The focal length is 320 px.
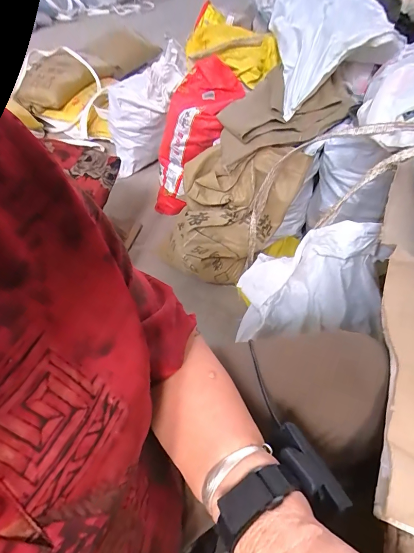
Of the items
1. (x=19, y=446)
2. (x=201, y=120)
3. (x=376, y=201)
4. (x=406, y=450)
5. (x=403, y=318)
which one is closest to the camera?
(x=19, y=446)

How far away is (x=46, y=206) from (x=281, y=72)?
2.892 feet

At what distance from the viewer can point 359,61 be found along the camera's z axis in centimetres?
92.5

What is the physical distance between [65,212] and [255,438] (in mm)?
224

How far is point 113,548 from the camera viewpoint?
22.4cm

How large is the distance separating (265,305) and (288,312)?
55mm

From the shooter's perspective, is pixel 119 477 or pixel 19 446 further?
pixel 119 477

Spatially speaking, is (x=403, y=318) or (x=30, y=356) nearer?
(x=30, y=356)

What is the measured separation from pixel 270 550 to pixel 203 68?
1.130 m

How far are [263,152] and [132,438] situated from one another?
77.6 centimetres

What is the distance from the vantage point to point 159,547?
0.867ft

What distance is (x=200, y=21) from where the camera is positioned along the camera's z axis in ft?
4.154

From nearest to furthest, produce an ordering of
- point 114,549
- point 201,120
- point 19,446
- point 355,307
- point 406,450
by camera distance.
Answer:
point 19,446 → point 114,549 → point 406,450 → point 355,307 → point 201,120

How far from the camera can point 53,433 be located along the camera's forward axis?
0.597 ft

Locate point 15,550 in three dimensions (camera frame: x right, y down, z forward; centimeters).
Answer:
(-9.5, 13.5, 16.2)

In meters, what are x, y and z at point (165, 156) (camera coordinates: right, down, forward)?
(-0.144, -0.413, 1.101)

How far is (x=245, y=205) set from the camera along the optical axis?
0.912 meters

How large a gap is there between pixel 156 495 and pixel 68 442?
0.448ft

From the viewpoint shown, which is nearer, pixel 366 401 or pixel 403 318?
pixel 366 401

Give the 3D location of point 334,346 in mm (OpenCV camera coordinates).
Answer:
(142, 78, 358)

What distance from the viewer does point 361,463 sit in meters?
0.301

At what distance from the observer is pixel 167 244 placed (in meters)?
1.044

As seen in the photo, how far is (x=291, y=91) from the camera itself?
2.674 ft
